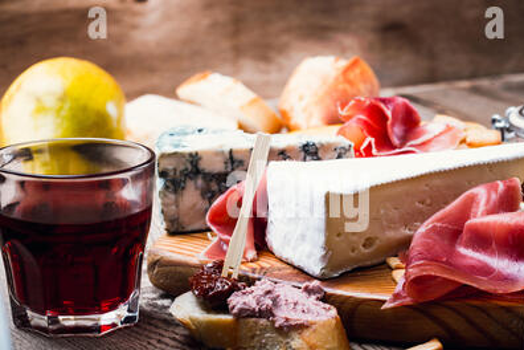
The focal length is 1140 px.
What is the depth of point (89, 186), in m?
0.423
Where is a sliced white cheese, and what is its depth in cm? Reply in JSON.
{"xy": [381, 198], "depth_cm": 47.8}
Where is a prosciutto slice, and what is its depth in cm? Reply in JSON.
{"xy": [393, 127], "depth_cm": 61.7}
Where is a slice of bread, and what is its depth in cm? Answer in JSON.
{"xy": [263, 334], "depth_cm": 43.2}
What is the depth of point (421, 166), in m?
0.496
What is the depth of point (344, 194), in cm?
46.2
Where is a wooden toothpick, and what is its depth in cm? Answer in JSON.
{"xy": [246, 204], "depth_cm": 45.9}
